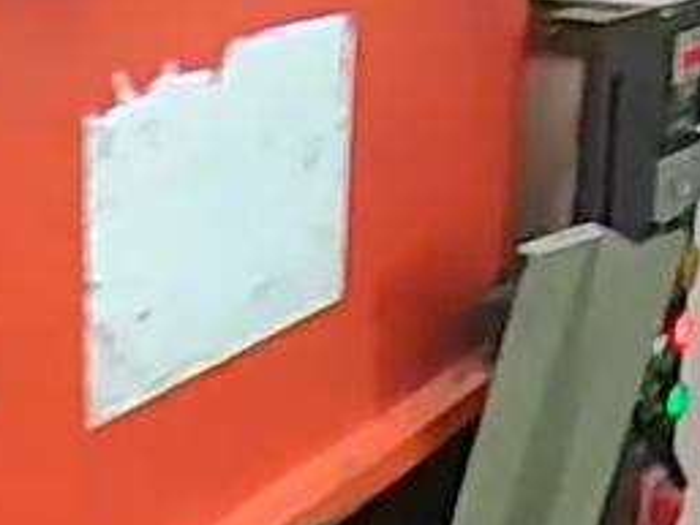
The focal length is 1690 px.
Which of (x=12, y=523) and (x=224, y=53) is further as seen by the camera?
(x=224, y=53)

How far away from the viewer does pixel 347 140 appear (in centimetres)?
95.8

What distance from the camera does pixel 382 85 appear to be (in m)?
1.000

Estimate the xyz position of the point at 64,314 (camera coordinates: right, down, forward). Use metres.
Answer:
(-0.126, 0.023, 0.754)

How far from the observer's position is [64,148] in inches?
28.84

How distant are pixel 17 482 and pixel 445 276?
1.429ft

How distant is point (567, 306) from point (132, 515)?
0.364 m

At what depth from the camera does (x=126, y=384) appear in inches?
31.92

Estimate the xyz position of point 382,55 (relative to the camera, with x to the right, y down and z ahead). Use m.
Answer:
(0.019, -0.121, 0.989)

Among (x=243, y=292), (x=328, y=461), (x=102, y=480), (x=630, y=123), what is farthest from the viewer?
(x=630, y=123)

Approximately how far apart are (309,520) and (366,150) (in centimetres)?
22.1

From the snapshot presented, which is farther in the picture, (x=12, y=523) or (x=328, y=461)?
(x=328, y=461)

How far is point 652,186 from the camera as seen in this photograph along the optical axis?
1.256 meters

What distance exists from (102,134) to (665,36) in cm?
59.8

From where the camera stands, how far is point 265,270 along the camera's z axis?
91.1cm

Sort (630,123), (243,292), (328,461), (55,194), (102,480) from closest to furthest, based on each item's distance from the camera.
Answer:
(55,194)
(102,480)
(243,292)
(328,461)
(630,123)

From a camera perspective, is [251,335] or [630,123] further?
[630,123]

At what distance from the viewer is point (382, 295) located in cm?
105.0

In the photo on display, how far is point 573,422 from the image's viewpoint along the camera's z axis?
114.9 centimetres

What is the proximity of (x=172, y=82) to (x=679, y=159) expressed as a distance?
0.617 metres

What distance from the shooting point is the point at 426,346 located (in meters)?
1.110

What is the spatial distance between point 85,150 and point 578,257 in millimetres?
421

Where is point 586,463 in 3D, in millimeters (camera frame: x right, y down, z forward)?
(166, 142, 1183)
